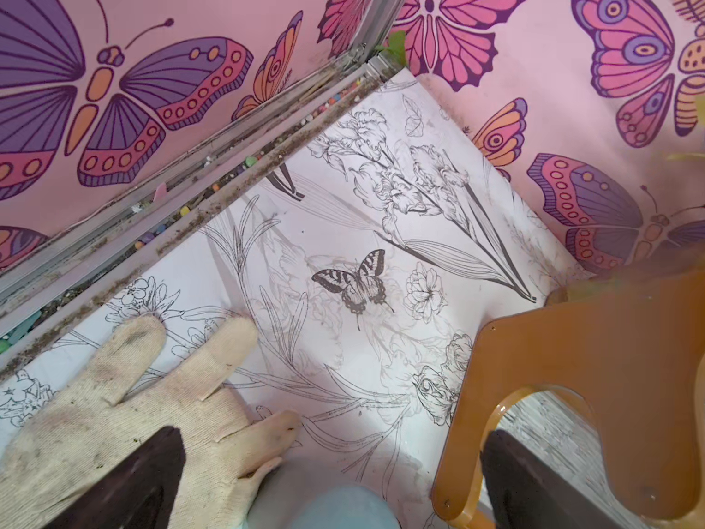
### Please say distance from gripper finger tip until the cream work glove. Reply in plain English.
Around 183 millimeters, I'd say.

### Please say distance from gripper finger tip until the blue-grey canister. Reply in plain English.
Around 93 millimeters, I'd say.

